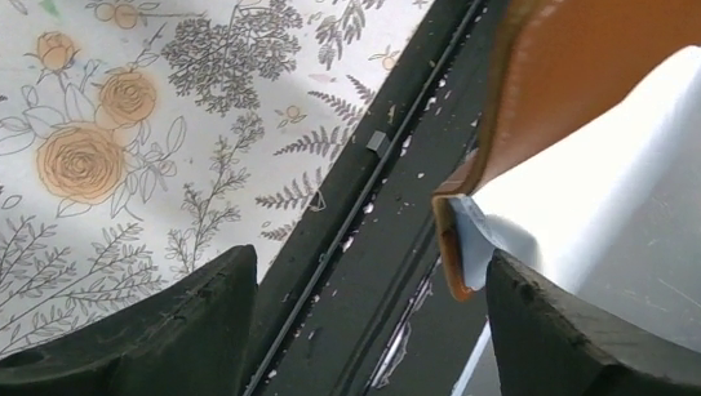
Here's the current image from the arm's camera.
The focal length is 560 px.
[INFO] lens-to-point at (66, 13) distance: 11.1 inches
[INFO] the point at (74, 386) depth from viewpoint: 2.5 inches
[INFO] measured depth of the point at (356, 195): 13.8 inches
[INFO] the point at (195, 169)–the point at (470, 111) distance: 7.4 inches
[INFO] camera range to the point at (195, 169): 12.2 inches
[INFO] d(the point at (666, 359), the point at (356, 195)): 11.0 inches
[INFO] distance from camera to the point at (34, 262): 11.0 inches
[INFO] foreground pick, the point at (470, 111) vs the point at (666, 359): The point at (666, 359)
